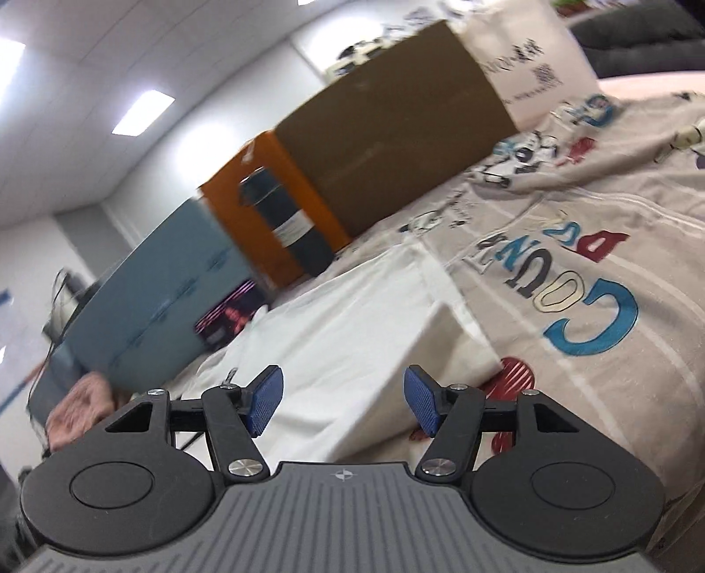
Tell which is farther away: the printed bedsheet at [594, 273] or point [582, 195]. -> point [582, 195]
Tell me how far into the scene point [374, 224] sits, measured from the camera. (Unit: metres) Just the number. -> 0.644
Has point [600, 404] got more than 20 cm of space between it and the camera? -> no
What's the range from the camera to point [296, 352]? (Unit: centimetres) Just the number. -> 35.7
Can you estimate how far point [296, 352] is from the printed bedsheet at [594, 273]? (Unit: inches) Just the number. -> 11.6
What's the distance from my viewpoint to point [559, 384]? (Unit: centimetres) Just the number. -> 13.2
